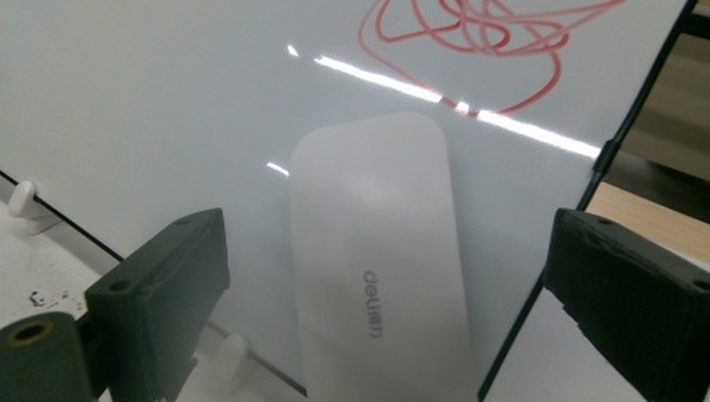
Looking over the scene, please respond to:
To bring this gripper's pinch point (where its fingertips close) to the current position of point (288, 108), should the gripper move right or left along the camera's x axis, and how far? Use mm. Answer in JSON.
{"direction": "left", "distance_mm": 40}

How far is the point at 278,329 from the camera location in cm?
16.5

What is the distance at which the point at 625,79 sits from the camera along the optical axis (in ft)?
0.436

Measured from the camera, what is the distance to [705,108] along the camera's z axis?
1.132 m

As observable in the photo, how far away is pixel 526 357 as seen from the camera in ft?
0.719

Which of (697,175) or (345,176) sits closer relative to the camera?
(345,176)

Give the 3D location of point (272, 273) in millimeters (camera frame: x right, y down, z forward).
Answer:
(-38, 34, 168)

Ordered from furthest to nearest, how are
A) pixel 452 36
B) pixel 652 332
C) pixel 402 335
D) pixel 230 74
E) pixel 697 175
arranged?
pixel 697 175 > pixel 230 74 > pixel 452 36 > pixel 402 335 > pixel 652 332

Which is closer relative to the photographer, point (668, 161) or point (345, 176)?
point (345, 176)

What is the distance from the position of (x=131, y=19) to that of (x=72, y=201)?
4.40 inches

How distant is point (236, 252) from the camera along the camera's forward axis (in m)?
0.174

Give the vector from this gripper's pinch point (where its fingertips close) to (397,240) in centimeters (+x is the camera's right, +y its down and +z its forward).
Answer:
(0.7, 0.8, 1.8)

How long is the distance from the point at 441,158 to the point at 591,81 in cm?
6.6

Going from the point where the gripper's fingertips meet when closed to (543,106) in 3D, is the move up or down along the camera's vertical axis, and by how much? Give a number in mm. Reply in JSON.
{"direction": "up", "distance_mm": 43}

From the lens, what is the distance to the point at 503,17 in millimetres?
148

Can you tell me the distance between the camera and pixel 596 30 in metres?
0.137

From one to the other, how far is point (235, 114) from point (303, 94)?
0.038 m

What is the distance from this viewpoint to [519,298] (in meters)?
0.137

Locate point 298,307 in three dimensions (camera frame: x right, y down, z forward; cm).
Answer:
(-2.1, 4.0, 13.7)

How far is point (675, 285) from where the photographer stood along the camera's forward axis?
6.0cm

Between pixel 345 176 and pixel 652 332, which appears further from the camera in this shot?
pixel 345 176

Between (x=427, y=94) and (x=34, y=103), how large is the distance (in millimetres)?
245

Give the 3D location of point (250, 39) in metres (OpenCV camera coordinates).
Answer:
(-0.053, -0.082, 0.185)

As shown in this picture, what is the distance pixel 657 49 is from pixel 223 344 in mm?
213

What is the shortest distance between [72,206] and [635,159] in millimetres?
1663

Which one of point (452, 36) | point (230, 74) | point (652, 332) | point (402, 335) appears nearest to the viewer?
point (652, 332)

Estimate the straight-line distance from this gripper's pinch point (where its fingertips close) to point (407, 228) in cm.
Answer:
2.1
